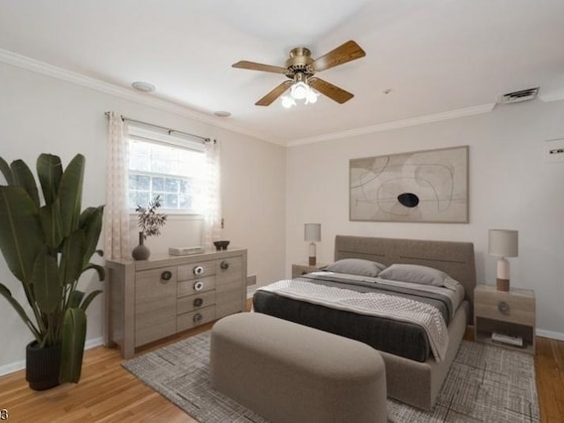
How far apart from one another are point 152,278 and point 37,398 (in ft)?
3.76

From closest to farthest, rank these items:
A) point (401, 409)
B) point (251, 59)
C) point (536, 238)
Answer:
point (401, 409) < point (251, 59) < point (536, 238)

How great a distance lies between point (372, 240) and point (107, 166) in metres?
3.40

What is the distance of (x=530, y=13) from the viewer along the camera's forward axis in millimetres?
1949

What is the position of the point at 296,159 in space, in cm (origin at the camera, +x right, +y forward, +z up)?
(25, 523, 92)

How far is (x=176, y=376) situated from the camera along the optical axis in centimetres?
236

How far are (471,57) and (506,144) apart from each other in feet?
4.99

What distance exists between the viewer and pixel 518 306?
294cm

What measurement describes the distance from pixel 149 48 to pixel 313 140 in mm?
3133

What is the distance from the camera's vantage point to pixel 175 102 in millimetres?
3443

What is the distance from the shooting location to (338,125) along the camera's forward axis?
4.36 meters

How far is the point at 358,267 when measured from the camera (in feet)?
12.0

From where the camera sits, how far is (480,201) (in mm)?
3638

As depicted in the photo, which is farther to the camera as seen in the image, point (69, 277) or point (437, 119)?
point (437, 119)

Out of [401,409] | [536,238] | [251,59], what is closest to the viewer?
[401,409]

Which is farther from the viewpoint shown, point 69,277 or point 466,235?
point 466,235

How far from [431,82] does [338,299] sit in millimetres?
2282

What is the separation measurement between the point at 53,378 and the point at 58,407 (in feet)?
0.97

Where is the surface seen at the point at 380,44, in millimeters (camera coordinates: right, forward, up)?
(744, 2266, 1266)

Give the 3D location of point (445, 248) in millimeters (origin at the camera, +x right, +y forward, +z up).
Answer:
(1982, 3671, -454)

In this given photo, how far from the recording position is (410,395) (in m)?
2.04

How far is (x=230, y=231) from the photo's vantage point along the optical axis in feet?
14.2

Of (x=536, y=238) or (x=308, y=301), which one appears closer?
(x=308, y=301)
